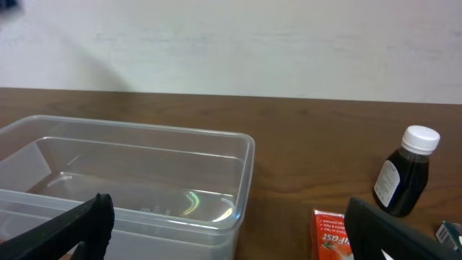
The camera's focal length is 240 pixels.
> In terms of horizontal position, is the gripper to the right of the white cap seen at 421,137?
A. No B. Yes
A
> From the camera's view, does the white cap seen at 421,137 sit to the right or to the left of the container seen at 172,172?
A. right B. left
A
